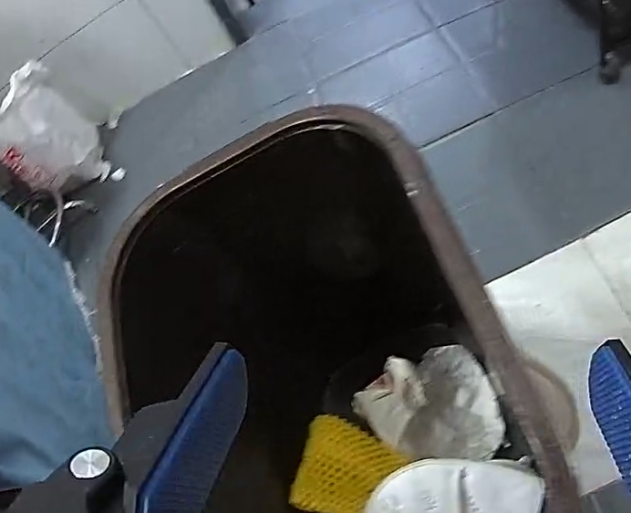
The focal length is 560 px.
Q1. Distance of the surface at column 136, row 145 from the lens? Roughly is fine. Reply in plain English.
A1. The surface at column 136, row 145 has a depth from the camera of 136 centimeters.

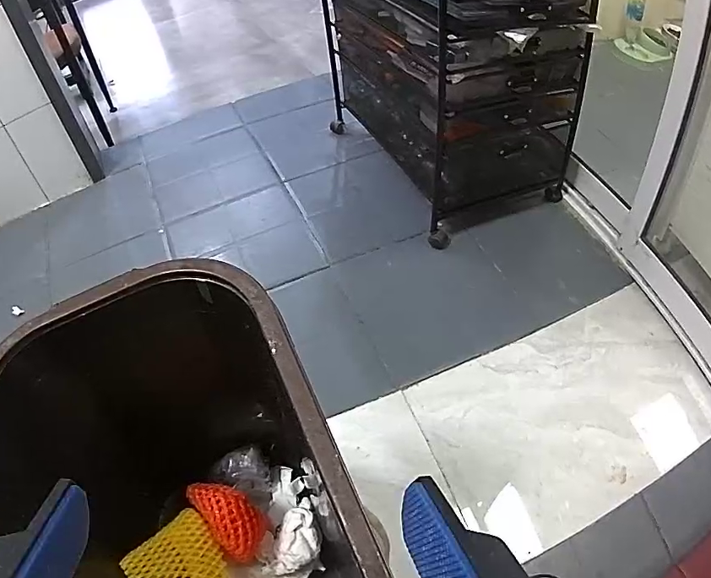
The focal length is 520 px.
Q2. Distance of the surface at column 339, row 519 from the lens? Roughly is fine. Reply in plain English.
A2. The surface at column 339, row 519 has a depth from the camera of 22 centimeters.

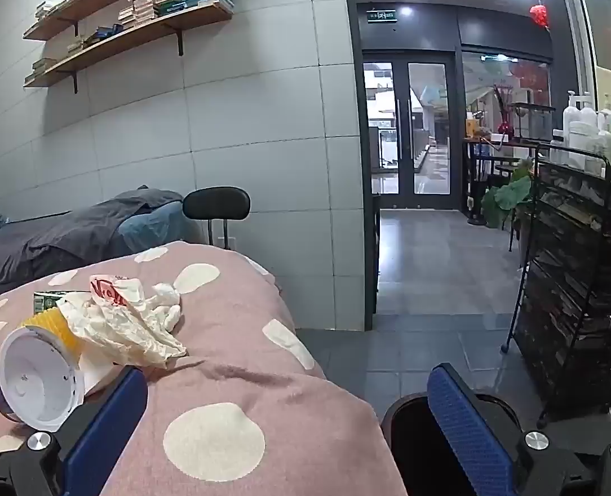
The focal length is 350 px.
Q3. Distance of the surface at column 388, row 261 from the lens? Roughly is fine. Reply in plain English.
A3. The surface at column 388, row 261 has a depth from the camera of 279 centimeters.

